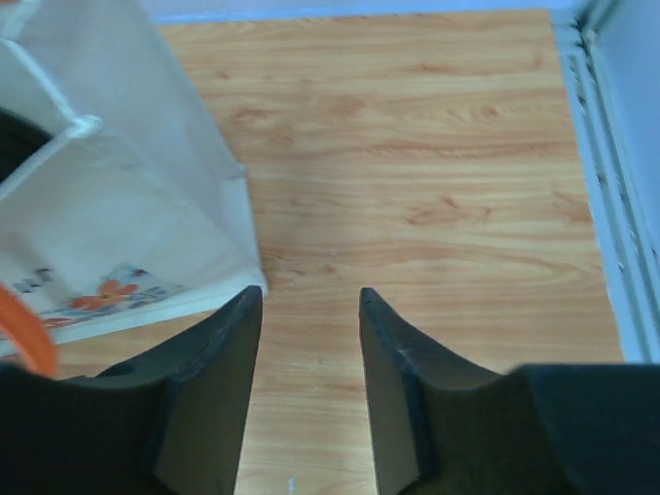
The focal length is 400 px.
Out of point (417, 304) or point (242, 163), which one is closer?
point (417, 304)

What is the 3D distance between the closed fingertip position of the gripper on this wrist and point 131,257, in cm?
15.4

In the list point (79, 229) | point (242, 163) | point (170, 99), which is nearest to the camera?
point (79, 229)

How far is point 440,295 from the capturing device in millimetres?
380

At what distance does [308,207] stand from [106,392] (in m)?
0.38

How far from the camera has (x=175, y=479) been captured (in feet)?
0.24

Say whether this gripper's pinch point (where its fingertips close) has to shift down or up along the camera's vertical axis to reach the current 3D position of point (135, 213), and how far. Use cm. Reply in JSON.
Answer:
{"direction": "up", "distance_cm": 3.6}

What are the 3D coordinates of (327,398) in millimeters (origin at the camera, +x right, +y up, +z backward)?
(0, -137, -356)

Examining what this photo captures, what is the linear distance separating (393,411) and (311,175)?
37.0 cm

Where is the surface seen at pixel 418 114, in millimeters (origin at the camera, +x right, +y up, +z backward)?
(102, 146, -449)

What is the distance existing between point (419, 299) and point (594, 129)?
28.9 cm

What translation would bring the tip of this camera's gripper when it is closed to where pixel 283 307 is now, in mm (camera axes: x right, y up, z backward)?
(-36, -41, -238)

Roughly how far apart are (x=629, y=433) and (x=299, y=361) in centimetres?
35.3

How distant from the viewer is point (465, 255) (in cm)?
39.1

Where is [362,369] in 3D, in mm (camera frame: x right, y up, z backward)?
(32, -113, -362)

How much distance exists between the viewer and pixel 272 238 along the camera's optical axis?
1.352 feet

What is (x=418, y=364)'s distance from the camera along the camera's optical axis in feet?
0.26

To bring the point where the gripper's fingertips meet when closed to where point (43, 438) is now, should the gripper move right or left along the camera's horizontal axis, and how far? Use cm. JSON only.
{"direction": "left", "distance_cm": 2.3}

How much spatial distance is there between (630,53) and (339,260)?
0.41 m

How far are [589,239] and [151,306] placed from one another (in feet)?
1.40

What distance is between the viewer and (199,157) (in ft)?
1.04

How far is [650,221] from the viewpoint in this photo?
1.383 ft

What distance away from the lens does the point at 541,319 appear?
0.37 meters

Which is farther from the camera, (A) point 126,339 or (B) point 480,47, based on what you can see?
(B) point 480,47

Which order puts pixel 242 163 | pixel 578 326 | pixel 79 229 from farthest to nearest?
pixel 242 163 → pixel 578 326 → pixel 79 229

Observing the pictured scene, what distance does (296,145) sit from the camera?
447mm

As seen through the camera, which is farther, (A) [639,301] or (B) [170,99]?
(A) [639,301]
